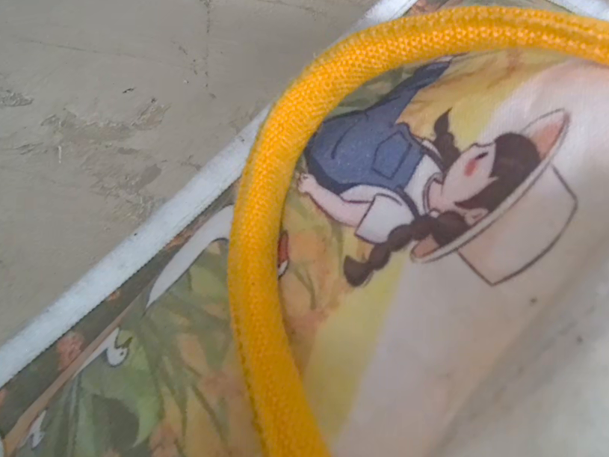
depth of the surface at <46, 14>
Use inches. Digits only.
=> 16.0
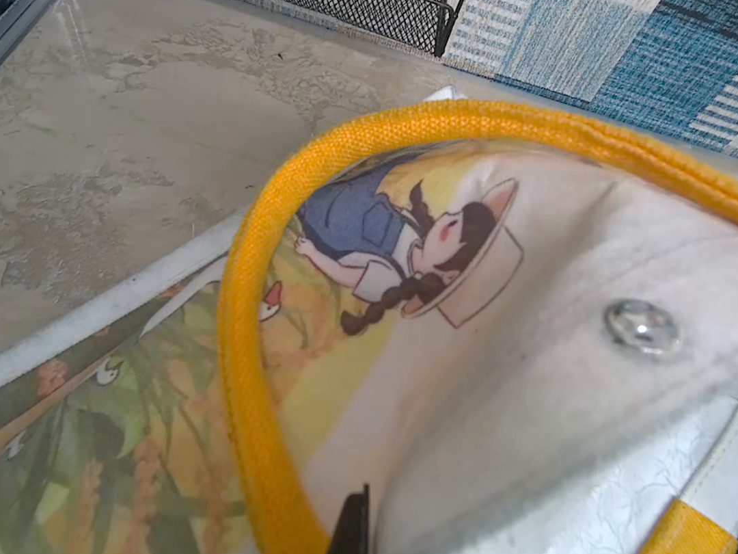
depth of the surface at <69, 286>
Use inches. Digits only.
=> 12.4
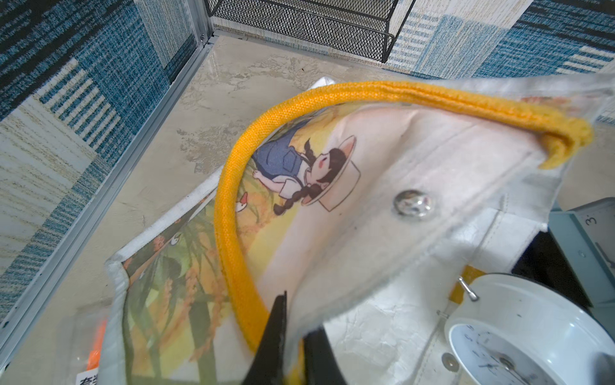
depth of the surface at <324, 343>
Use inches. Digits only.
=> 2.5
